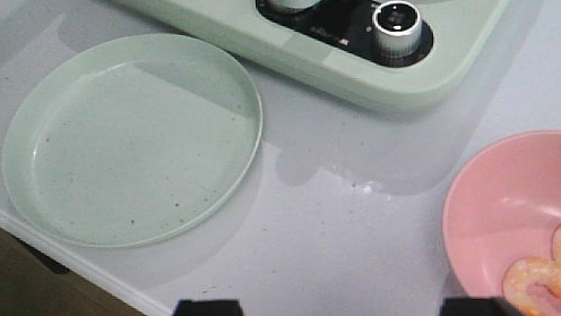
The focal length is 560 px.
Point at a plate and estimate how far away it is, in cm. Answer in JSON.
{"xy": [135, 139], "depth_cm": 41.7}
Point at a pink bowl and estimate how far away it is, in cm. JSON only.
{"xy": [534, 180], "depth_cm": 35.2}
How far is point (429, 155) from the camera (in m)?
0.402
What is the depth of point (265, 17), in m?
0.394
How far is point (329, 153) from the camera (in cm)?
40.6
